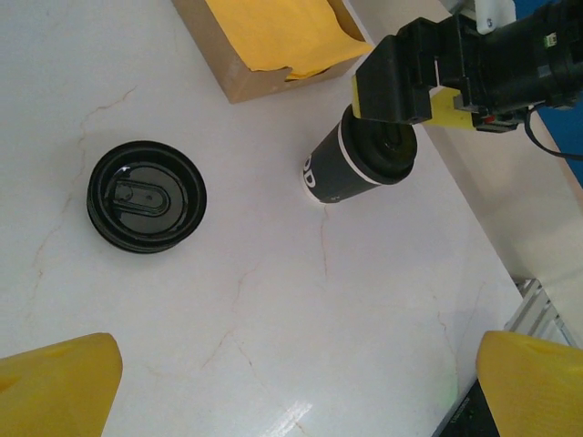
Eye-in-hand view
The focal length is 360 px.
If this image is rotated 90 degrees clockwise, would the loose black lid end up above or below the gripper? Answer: above
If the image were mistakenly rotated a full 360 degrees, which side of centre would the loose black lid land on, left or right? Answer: left
